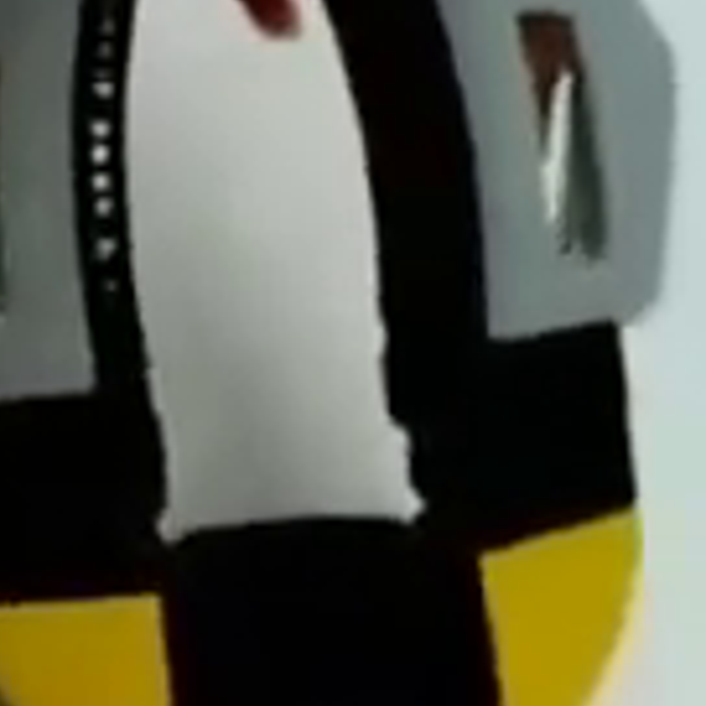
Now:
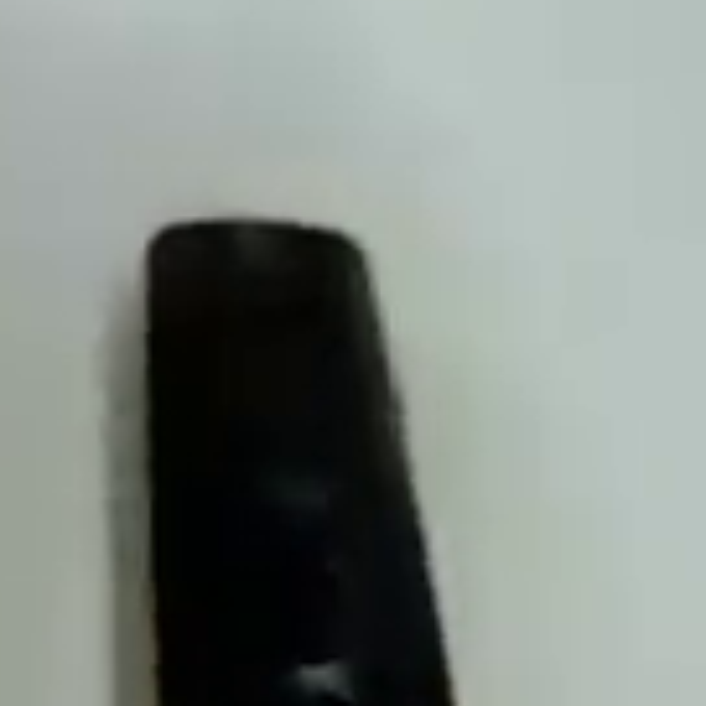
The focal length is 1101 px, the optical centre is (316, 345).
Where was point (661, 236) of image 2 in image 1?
out of view
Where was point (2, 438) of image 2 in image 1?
hidden
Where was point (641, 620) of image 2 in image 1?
out of view
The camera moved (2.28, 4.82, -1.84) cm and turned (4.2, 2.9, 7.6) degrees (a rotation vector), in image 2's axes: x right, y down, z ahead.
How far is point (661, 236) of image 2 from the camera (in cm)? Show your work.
Same point in image 1: out of view, so can't triangulate
Depth by eye ≈ 20.0 cm
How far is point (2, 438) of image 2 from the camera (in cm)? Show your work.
Same point in image 1: hidden, so can't triangulate
Depth by eye ≈ 16.5 cm
